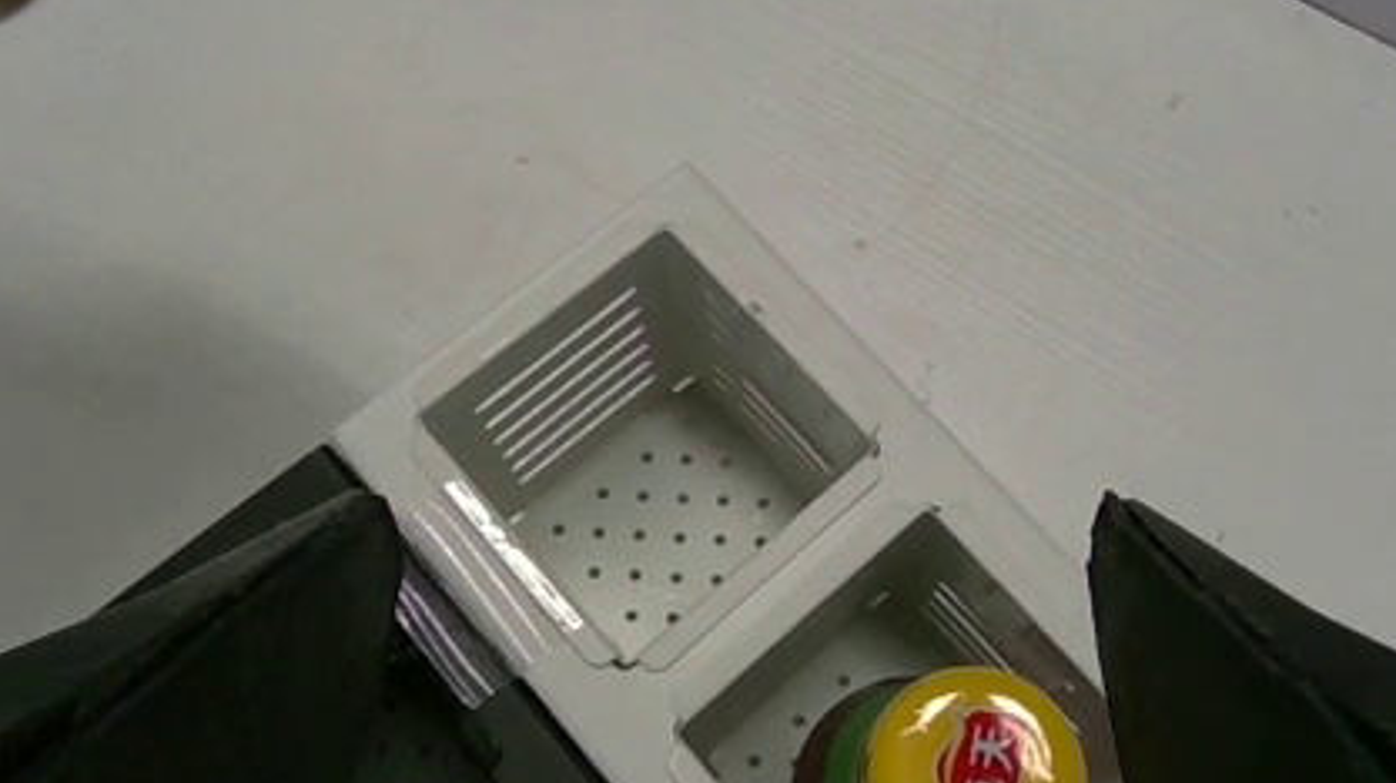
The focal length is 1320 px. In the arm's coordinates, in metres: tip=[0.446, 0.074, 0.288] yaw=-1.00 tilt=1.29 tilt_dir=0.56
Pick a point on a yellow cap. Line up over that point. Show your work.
Yellow cap: pixel (972, 764)
Spot straight below the gripper: (733, 772)
Gap right in the image ≈ 0.035 m
Gap up in the image ≈ -0.019 m
Image right, in the arm's axes = (cos(yaw), sin(yaw)) = (cos(-1.00), sin(-1.00)) = (0.540, -0.841)
Image up, in the arm's axes = (-sin(yaw), cos(yaw)) = (0.841, 0.540)
Move = gap right × image right + gap up × image up = 0.035 × (0.540, -0.841) + (-0.019) × (0.841, 0.540) = (0.003, -0.040) m
Target = tip + move = (0.446, 0.074) + (0.003, -0.040) = (0.449, 0.034) m
Distance to move = √(0.003² + (-0.040)²) = 0.040 m
Lined up before moving (within 0.02 m)? 0.040 ≥ 0.02, so no
